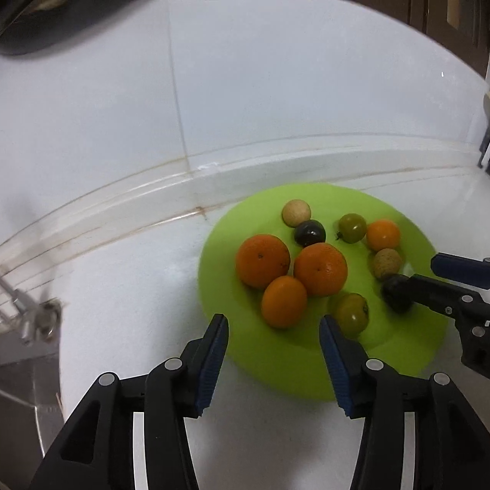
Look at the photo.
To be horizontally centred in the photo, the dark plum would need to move left.
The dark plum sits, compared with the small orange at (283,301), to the right in the photo.
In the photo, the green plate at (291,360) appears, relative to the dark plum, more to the left.
